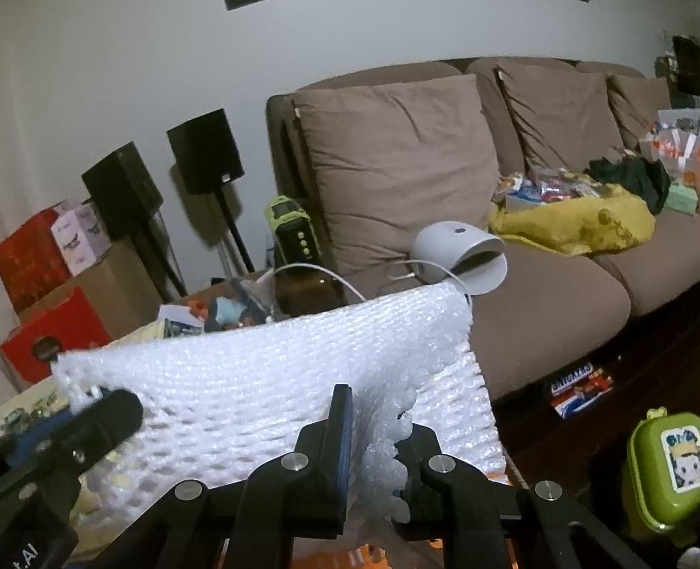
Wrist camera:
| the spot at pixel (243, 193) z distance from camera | 112 cm |
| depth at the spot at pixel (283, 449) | 12 cm |
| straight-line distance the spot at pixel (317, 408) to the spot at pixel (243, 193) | 111 cm |
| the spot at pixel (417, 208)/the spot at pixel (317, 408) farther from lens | the spot at pixel (417, 208) |
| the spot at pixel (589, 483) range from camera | 55 cm |
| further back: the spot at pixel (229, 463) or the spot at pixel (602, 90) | the spot at pixel (602, 90) |
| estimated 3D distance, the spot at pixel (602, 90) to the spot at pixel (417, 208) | 100 cm |
